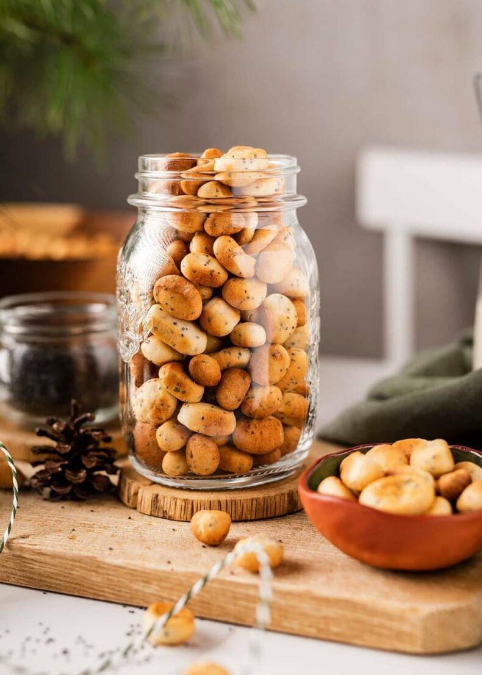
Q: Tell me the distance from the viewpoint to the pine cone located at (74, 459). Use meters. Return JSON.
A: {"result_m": 0.567}
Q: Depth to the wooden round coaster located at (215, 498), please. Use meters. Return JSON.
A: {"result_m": 0.535}
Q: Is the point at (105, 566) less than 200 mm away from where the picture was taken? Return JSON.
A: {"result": false}
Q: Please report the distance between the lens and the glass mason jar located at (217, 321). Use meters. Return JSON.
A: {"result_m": 0.516}
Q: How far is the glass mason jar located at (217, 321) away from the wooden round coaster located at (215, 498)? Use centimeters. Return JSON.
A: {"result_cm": 7.4}
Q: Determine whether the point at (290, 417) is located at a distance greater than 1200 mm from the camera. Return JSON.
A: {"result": false}
